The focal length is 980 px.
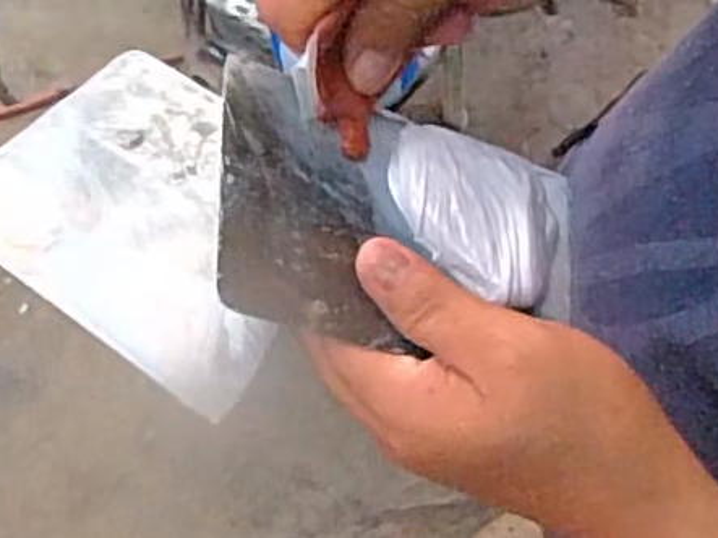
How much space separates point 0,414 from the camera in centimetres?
146.2

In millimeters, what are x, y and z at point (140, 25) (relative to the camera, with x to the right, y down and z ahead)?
(-383, -428, 1730)

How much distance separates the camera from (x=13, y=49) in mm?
1672

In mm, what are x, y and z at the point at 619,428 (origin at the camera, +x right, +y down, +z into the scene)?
(80, 49, 298)

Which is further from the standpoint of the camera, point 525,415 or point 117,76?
point 117,76

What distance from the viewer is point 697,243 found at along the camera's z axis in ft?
1.175

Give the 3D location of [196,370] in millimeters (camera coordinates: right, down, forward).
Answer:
(-54, 34, 329)

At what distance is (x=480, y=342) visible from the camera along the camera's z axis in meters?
0.298

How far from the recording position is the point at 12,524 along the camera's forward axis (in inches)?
55.93

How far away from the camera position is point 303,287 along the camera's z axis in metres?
0.310

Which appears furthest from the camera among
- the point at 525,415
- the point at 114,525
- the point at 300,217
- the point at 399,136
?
the point at 114,525

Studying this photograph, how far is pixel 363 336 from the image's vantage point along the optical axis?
312 millimetres

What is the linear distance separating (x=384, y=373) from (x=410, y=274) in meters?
0.033

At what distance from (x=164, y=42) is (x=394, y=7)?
4.836ft

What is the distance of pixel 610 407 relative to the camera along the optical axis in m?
0.299

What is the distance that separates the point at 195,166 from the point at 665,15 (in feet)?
4.852

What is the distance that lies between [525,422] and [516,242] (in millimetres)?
74

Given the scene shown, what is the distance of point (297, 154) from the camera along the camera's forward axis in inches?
13.21

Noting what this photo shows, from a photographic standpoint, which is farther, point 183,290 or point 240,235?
point 183,290

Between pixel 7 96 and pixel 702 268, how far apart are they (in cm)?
154.3

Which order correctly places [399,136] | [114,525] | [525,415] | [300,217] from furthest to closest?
[114,525] > [399,136] > [300,217] > [525,415]

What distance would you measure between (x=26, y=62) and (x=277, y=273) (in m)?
1.503
